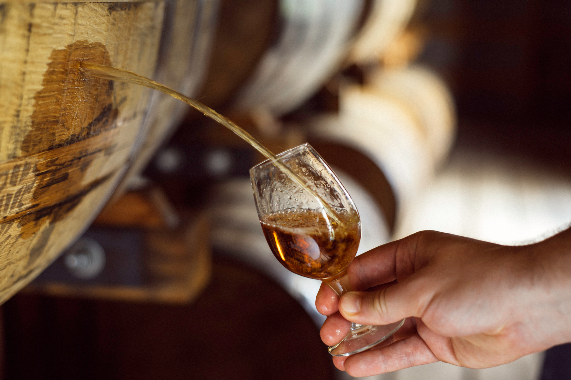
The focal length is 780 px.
camera to point (90, 58) distance pls
37.8 cm
Estimate, in the real 3D scene, the distance from point (90, 58) to the glass foot located at (365, 338).
28.4 cm
Give the 3D distance separating the tasting glass located at (311, 246) and point (430, 276).
7.7 cm
How far is the tasting glass located at (311, 246) beyond point (66, 22) as seen from the camera?
14.2 cm
Where along the depth axis is the glass foot, counting from the camera?
54.8 cm
Would you say point (430, 276) or point (126, 200) is farther from the camera?
point (126, 200)
